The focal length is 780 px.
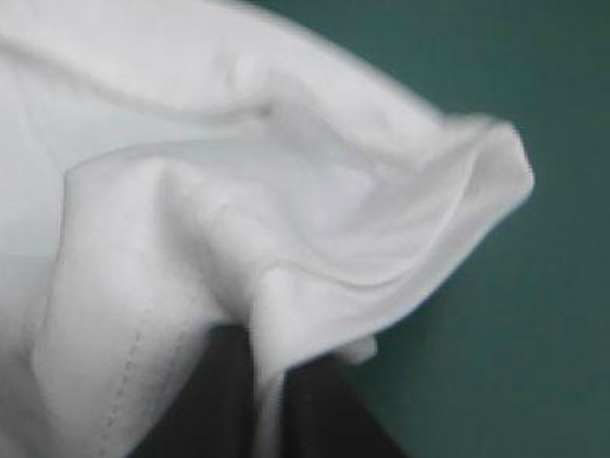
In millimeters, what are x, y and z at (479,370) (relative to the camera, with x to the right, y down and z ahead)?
(102, 83, 478)

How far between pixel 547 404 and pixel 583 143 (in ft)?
0.590

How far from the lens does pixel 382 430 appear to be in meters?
0.091

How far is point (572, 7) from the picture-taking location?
587mm

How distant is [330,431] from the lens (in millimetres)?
89

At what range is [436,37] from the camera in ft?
1.893

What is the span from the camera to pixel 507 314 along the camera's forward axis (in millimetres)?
492

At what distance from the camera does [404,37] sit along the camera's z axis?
57.7 centimetres

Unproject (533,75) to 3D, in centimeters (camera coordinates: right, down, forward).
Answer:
(16.1, -10.9, 56.2)

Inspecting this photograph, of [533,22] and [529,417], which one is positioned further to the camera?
[533,22]

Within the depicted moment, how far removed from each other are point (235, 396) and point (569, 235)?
453mm

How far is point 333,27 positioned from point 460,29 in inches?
3.66

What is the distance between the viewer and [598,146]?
53.9 centimetres

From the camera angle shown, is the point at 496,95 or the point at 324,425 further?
the point at 496,95

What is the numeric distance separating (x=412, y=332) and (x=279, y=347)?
38.7 cm

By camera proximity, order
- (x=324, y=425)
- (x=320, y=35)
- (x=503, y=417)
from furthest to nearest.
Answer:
1. (x=320, y=35)
2. (x=503, y=417)
3. (x=324, y=425)

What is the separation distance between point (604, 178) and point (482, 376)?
160mm

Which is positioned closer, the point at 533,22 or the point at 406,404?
the point at 406,404

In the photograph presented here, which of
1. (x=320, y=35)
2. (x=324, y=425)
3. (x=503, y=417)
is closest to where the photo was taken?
(x=324, y=425)

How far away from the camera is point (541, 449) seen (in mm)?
460

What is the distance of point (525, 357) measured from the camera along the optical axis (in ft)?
1.580

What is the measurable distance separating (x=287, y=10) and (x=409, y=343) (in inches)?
10.57

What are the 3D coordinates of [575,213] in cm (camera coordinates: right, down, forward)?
(17.4, -1.1, 51.9)
